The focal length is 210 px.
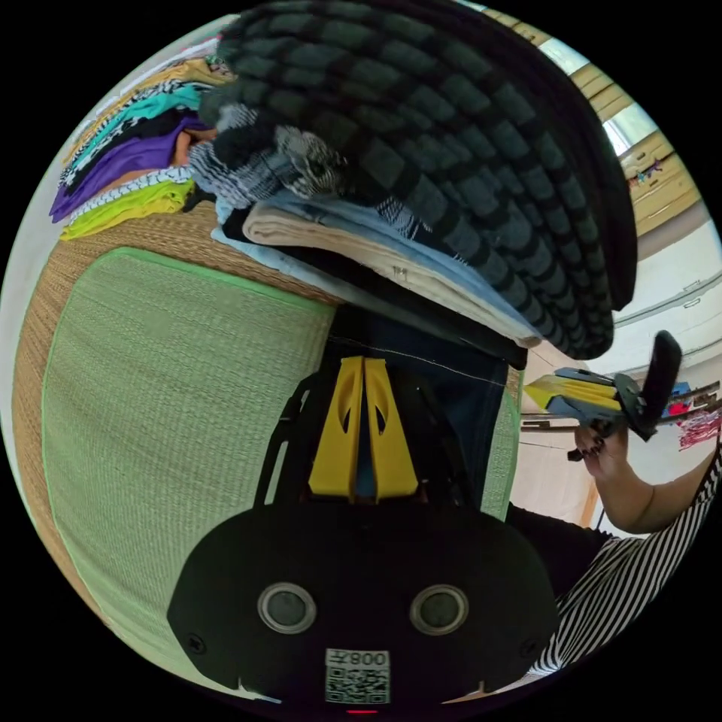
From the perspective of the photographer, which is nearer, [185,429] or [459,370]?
[185,429]

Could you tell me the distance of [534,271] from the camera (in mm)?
114

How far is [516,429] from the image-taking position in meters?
0.301

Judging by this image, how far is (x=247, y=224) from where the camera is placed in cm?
13.7

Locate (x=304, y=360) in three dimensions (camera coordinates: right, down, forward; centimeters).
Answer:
(-6.7, -0.9, 23.0)

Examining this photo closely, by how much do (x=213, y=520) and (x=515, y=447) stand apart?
17.89 inches

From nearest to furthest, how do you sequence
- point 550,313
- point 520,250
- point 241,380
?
point 520,250, point 550,313, point 241,380

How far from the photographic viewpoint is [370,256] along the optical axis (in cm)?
17.6

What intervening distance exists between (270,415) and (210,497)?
12.4 cm

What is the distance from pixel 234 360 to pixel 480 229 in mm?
250

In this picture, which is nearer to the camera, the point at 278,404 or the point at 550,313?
the point at 550,313

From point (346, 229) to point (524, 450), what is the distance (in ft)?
5.954

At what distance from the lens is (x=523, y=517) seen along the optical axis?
30.4 centimetres

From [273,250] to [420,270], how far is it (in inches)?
6.78

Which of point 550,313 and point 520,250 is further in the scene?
point 550,313

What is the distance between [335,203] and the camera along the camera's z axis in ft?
0.430

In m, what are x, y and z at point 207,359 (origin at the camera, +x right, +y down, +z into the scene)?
(-0.174, -0.010, 0.197)

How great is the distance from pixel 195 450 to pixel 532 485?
2.112 m

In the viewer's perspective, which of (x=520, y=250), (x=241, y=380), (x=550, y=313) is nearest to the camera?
(x=520, y=250)

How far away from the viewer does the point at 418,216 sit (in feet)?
0.336

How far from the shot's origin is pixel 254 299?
0.733 ft

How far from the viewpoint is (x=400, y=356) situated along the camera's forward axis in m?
0.245

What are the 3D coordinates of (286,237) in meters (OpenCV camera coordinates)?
(-0.066, -0.110, 0.151)
